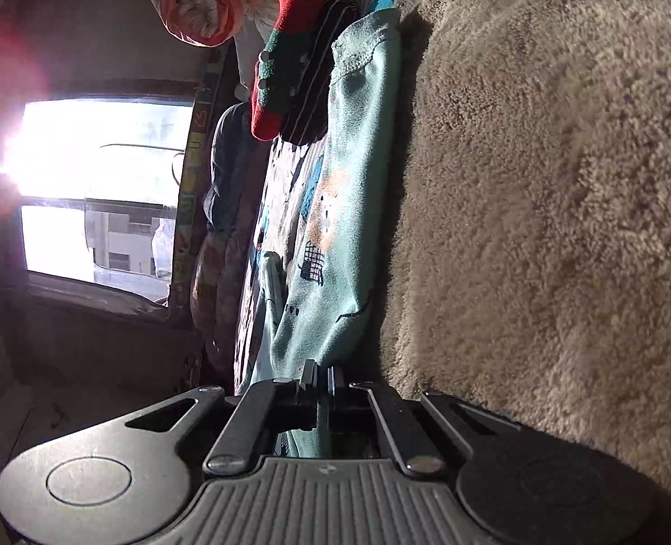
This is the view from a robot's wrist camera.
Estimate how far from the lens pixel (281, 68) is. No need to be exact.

11 in

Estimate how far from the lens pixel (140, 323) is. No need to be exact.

69 in

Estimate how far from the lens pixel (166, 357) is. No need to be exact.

80 in

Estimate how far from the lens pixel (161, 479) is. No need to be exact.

2 in

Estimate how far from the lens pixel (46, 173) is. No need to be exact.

56 in

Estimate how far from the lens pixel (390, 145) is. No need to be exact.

5 in

